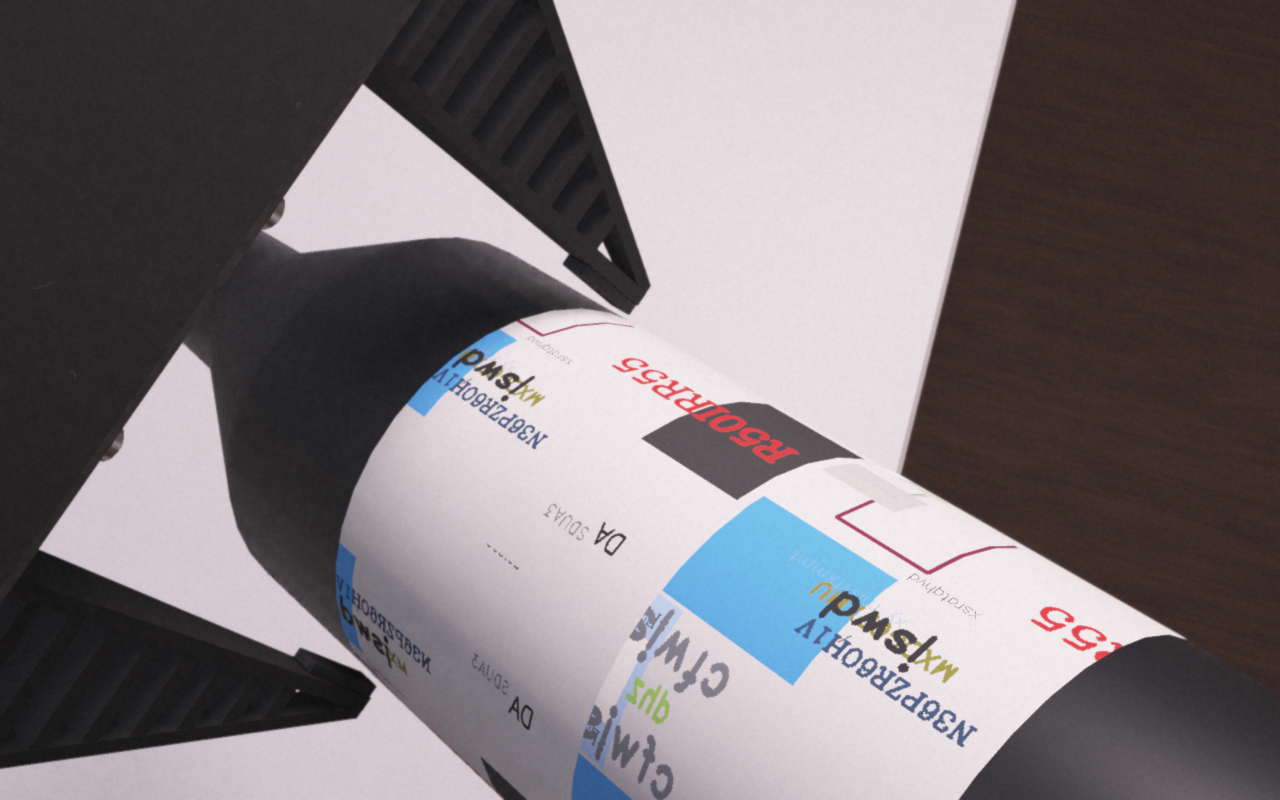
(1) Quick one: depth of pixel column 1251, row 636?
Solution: approximately 134.4 cm
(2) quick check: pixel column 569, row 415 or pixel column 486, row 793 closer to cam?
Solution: pixel column 569, row 415
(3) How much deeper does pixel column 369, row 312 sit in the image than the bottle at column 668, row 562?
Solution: approximately 5.4 cm
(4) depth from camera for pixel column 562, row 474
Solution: approximately 22.2 cm
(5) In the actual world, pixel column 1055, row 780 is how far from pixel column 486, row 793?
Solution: approximately 37.3 cm
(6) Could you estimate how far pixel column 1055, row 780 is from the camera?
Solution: approximately 17.0 cm
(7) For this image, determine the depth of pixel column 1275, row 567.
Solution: approximately 136.7 cm
